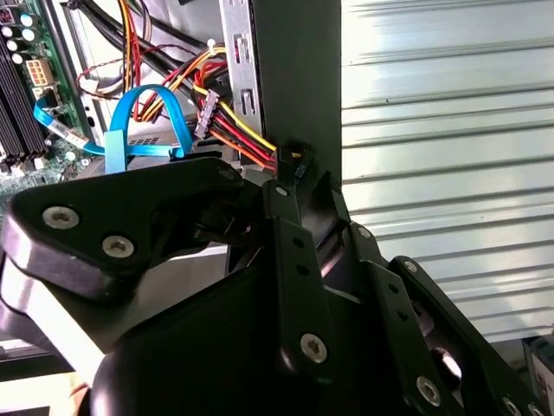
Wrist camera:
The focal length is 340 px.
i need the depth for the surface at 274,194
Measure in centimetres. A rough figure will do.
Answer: roughly 12 centimetres
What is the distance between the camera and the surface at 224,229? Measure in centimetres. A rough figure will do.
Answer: roughly 11 centimetres
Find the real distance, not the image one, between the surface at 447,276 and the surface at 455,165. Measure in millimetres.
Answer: roughly 160 millimetres
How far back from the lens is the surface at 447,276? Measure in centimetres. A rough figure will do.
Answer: roughly 45 centimetres
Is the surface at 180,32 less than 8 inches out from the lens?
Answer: no
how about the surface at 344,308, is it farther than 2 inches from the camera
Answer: yes
